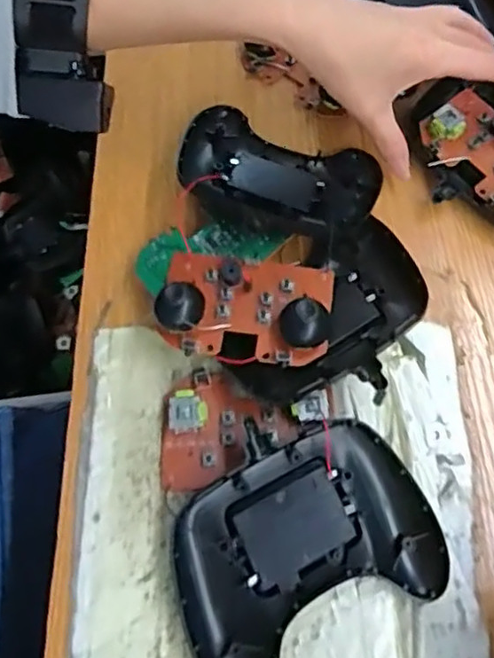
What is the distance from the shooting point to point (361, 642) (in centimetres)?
34.2

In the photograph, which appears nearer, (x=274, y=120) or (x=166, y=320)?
(x=166, y=320)

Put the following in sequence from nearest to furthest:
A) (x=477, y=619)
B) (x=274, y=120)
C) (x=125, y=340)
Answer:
(x=477, y=619) < (x=125, y=340) < (x=274, y=120)

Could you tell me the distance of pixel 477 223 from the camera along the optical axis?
15.20 inches

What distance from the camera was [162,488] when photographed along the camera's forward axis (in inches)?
14.17

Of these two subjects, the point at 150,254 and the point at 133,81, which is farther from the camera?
the point at 133,81

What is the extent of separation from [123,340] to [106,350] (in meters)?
0.011

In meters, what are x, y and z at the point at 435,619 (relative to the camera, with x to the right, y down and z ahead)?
(0.091, 0.132, 0.342)

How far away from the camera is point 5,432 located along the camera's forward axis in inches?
20.58

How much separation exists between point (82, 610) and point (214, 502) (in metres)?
0.078

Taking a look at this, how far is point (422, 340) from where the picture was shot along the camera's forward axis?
1.233ft

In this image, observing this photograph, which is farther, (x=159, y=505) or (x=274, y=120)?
(x=274, y=120)

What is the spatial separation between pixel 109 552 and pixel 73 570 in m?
0.018

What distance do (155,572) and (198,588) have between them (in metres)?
0.028

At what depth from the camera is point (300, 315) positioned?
1.080 ft

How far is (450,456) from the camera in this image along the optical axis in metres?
0.360

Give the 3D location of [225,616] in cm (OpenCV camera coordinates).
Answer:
(-0.8, 12.6, 33.8)

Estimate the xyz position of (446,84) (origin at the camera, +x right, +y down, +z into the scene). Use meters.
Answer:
(0.134, -0.164, 0.401)

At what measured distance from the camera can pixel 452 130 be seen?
1.271 ft

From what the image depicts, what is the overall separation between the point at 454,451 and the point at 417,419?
0.024 m

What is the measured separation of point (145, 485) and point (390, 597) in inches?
5.18

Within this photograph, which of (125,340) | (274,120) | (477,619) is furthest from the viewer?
(274,120)

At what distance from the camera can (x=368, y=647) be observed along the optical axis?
13.42 inches
